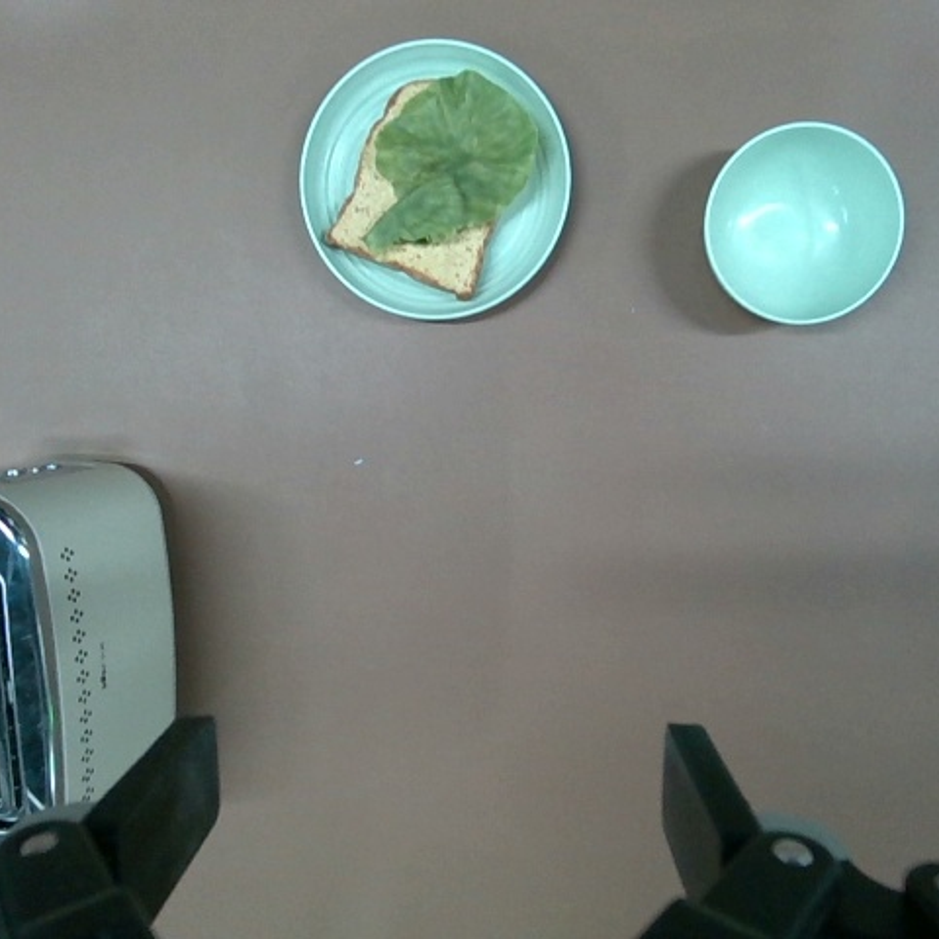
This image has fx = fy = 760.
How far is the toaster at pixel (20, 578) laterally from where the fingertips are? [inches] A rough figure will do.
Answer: 10 inches to the left, roughly.
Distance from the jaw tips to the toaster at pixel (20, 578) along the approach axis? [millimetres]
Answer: 274 millimetres from the fingertips.
